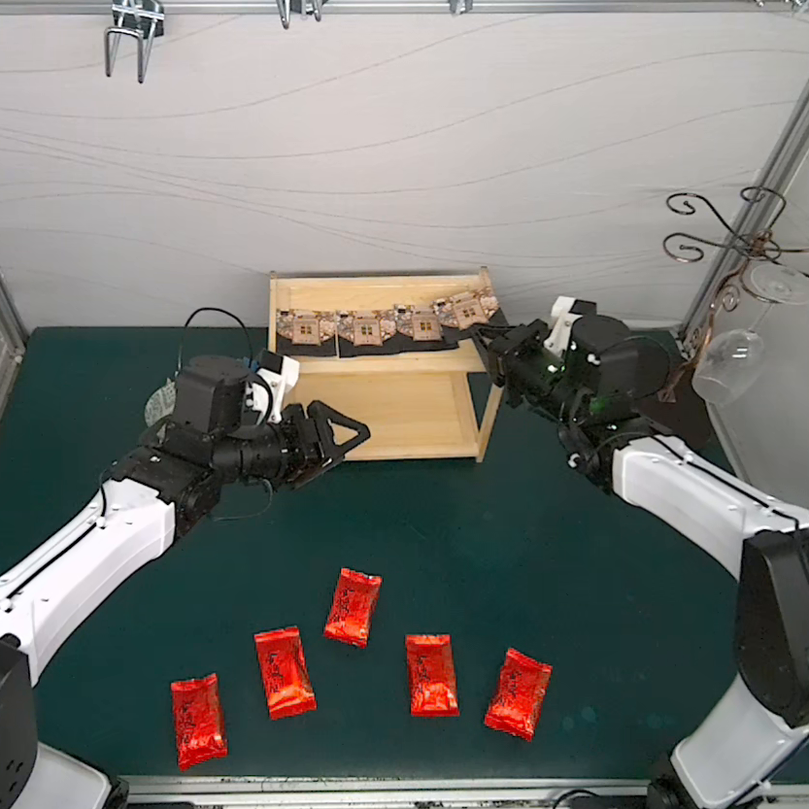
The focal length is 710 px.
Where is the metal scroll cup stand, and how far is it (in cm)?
(684, 248), 87.7 cm
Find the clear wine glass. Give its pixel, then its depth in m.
(730, 350), 0.922 m
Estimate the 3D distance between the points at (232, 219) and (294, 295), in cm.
18.9
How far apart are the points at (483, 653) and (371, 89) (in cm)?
72.9
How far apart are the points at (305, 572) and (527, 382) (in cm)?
39.3
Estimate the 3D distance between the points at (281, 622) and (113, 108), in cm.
71.1
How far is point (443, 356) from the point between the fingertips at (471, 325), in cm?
5.5
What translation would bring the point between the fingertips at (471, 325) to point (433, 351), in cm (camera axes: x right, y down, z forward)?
-4.4, 3.0, 2.6
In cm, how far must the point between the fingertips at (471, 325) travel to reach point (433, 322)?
6.9
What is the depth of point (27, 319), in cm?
124.5
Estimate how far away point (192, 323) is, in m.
0.652
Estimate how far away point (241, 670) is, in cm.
85.4
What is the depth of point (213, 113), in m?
0.960
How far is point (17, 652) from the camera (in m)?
0.441
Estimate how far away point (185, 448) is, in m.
0.655
